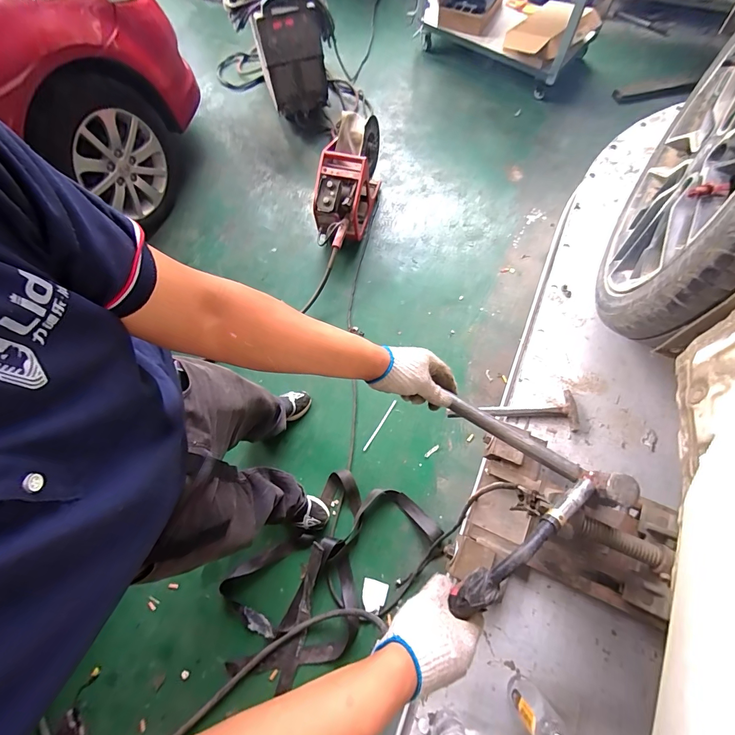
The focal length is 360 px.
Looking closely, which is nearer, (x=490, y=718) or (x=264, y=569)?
(x=490, y=718)

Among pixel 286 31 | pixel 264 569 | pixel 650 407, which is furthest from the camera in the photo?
pixel 286 31

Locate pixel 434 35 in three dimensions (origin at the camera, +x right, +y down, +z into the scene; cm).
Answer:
(38.2, -189.9, 204.3)

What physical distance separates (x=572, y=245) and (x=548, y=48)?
4.694ft

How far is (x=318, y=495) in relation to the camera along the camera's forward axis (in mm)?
1318

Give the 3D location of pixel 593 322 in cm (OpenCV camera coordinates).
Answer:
(59.1, -11.7, 93.6)

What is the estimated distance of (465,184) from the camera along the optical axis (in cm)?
184.9

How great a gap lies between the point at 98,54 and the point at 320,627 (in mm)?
2267

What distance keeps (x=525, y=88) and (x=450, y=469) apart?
2060mm

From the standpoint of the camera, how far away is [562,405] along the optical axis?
85.1cm

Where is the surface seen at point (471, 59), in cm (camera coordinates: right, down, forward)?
(59.0, -174.1, 202.2)

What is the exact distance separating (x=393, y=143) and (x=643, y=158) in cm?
124.0

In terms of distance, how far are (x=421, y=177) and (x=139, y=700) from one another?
2.35 metres

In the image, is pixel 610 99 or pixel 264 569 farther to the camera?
pixel 610 99

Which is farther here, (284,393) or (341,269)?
(341,269)

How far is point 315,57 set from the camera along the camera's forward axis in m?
1.77

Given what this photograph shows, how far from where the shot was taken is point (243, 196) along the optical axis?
1.89m

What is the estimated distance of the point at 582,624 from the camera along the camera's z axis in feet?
2.33

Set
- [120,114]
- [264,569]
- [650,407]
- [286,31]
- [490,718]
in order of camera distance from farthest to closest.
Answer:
[286,31], [120,114], [264,569], [650,407], [490,718]

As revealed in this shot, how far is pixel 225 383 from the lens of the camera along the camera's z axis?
721 mm

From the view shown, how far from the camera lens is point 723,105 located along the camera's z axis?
0.64 meters

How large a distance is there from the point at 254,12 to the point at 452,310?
159.9 cm

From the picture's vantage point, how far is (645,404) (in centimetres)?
85.2
